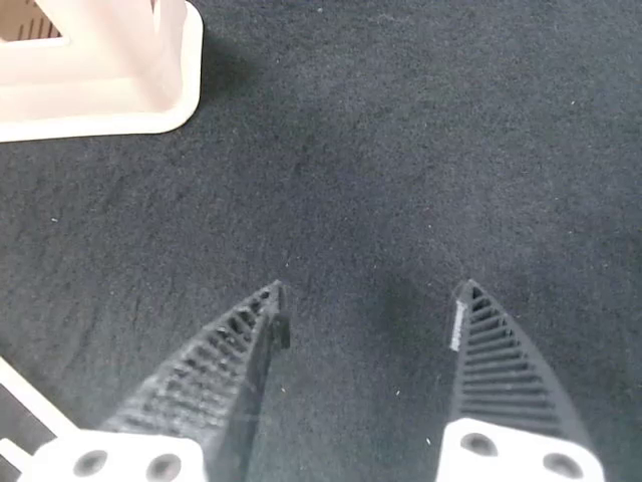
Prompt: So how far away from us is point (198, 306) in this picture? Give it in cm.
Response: 17.7 cm, roughly.

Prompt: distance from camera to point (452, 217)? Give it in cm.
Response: Roughly 18.3 cm from the viewpoint.

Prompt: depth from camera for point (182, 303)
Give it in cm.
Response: Point (182, 303) sits about 17.7 cm away.

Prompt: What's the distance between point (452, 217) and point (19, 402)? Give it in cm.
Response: About 18.0 cm.

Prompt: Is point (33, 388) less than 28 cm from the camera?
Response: Yes

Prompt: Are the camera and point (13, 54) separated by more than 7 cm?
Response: Yes

